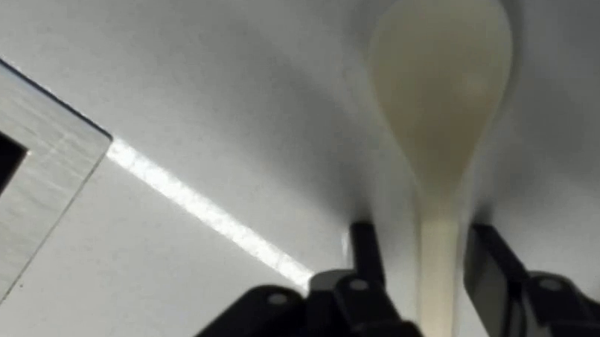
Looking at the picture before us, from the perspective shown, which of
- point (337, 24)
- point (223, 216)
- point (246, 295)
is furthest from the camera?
point (223, 216)

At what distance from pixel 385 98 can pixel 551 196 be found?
62 millimetres

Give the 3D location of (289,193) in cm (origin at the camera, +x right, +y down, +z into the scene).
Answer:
(-0.3, 0.7, 15.9)

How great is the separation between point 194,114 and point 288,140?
1.03 inches

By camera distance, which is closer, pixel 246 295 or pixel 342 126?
pixel 246 295

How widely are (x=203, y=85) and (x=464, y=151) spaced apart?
0.236 ft

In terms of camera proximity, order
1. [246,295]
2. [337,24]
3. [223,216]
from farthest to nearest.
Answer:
[223,216]
[337,24]
[246,295]

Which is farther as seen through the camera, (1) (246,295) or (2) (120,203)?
(2) (120,203)

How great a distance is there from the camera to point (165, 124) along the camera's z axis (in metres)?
0.151

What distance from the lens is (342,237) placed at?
164mm

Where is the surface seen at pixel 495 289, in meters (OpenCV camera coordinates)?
(0.052, 0.032, 0.141)

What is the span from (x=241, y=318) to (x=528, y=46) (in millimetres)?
101

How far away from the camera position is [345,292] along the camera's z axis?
122 millimetres

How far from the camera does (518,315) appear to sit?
0.128m

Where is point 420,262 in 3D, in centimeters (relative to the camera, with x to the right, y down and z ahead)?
(3.7, 2.9, 16.5)

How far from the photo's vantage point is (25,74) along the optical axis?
0.146 metres

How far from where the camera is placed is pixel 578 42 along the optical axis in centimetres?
14.3

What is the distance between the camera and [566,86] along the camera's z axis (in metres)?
0.148

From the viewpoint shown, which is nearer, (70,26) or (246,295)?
(246,295)

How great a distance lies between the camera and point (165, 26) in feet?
0.466

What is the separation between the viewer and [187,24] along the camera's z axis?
14.2 centimetres

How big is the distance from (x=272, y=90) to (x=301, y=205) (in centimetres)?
3.5
